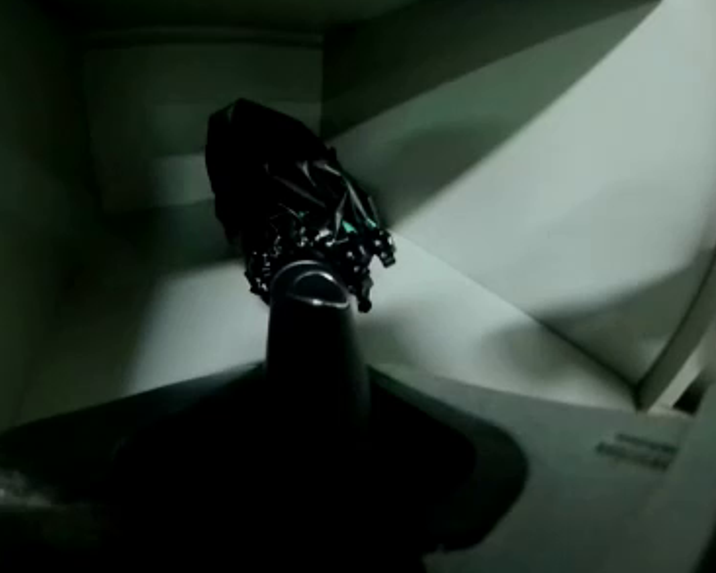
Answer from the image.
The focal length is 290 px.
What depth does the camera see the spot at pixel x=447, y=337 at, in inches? 7.4 in
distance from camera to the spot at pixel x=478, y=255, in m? 0.222 m
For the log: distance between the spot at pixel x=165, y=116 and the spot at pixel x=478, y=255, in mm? 333 mm
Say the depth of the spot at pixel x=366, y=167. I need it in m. 0.299 m
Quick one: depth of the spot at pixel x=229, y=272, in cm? 21.5 cm
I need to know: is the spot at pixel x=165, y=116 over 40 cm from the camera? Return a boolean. False
